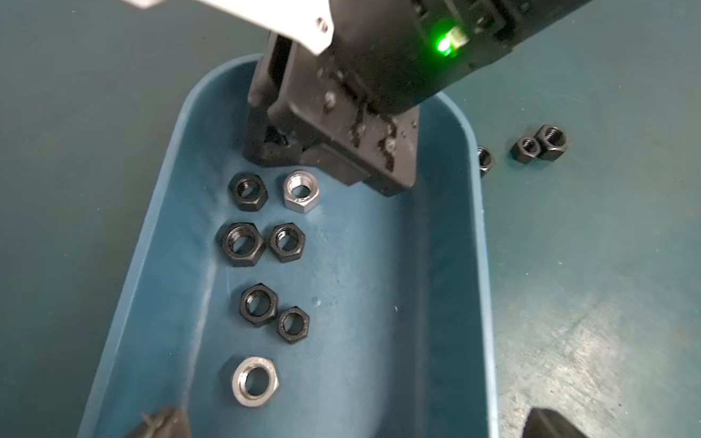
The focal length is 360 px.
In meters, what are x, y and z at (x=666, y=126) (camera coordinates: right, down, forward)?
(0.278, -0.076, 0.312)

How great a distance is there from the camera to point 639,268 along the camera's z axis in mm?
254

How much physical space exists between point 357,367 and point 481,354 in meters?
0.075

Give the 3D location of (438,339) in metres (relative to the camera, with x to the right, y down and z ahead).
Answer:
(0.051, 0.066, 0.206)

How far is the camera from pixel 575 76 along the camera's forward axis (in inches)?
12.71

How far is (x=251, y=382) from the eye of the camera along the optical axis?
0.198 metres

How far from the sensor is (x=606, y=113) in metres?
0.310

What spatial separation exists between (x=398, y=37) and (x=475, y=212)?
102 millimetres

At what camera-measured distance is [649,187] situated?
0.930ft

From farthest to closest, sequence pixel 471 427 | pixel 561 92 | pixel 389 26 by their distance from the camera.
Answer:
pixel 561 92, pixel 471 427, pixel 389 26

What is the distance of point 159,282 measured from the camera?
17.2 cm

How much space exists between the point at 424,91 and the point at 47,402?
0.235 meters

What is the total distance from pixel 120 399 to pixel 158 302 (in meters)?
0.041

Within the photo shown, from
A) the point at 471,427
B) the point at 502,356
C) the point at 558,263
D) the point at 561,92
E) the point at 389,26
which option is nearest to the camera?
the point at 389,26

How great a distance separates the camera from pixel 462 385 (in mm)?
175

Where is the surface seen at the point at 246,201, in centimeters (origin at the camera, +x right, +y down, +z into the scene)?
(-6.7, -1.0, 23.1)

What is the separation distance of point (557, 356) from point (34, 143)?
1.203ft

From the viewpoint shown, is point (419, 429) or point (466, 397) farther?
point (419, 429)

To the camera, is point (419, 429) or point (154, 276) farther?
point (419, 429)

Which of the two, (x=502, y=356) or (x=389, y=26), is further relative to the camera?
(x=502, y=356)

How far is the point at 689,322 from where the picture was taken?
24.2cm

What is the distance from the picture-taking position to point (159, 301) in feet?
0.567

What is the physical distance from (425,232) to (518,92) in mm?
160
